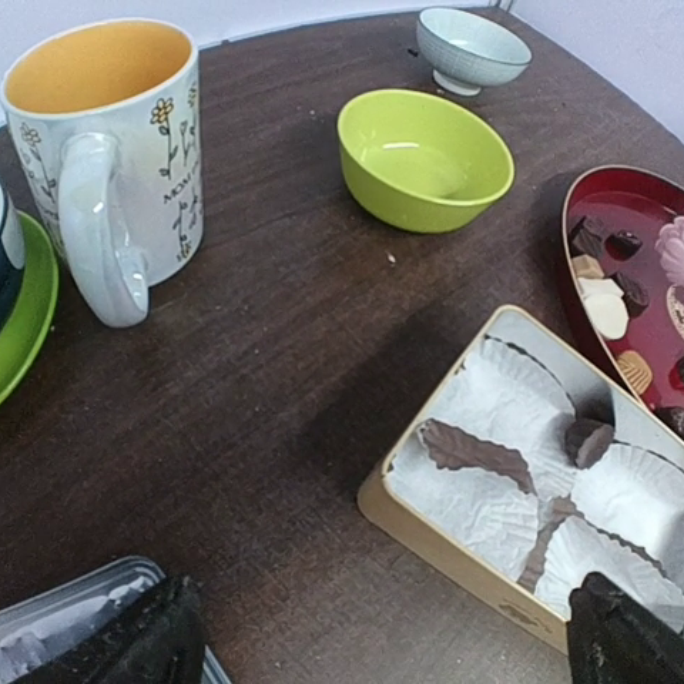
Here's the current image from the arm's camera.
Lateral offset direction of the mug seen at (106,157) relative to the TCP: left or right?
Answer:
My answer: left.
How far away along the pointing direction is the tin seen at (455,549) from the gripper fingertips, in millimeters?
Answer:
Estimated 63 mm.
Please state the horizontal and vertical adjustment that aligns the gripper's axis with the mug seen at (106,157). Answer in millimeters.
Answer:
The sideways and vertical offset from the gripper's axis to the mug seen at (106,157) is 97 mm to the left and 93 mm up.
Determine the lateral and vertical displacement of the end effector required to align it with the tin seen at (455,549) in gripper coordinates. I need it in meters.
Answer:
You'd move 0.026 m to the right and 0.051 m down.
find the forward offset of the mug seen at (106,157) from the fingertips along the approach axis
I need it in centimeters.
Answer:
That'd be 9.0 cm.
